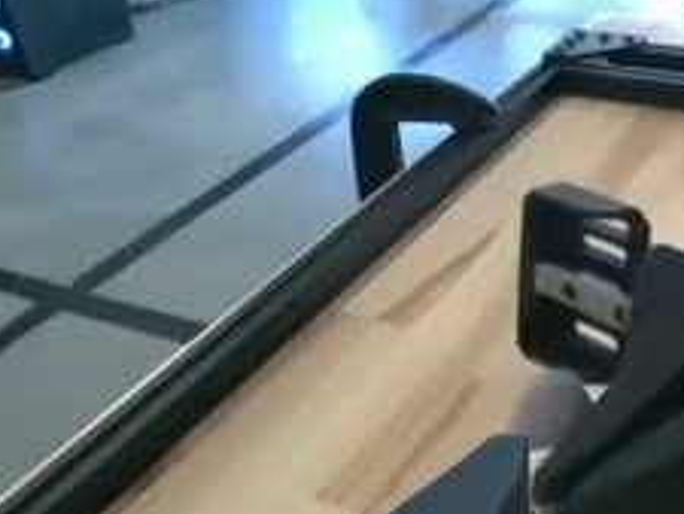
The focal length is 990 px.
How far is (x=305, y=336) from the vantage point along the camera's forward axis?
49.1 centimetres

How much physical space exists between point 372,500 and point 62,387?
1585 mm

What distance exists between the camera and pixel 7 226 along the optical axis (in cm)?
248.7

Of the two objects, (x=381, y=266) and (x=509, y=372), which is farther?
(x=381, y=266)

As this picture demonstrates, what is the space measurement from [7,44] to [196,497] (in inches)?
125.84

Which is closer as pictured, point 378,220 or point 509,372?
point 509,372

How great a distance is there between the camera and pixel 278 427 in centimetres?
43.5

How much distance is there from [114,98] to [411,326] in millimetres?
2774

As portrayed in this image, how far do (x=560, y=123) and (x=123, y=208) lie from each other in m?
1.929

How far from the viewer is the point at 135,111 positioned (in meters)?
3.015

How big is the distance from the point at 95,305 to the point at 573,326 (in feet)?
6.326

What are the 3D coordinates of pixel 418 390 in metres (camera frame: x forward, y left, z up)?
(0.440, -0.034, -0.059)

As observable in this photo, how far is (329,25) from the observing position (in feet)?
11.325

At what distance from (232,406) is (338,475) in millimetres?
71

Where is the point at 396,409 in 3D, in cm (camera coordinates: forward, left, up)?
(43.3, -2.5, -6.6)

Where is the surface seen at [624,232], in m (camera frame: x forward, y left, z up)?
(0.261, -0.077, 0.007)

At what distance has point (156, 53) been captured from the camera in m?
3.415

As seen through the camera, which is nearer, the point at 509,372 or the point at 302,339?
the point at 509,372

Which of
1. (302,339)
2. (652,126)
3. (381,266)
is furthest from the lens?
(652,126)

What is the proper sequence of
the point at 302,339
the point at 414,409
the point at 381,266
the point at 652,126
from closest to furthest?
the point at 414,409, the point at 302,339, the point at 381,266, the point at 652,126

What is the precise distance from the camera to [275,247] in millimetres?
2212

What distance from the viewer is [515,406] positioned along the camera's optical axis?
16.44 inches

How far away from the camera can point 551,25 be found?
3.191 metres
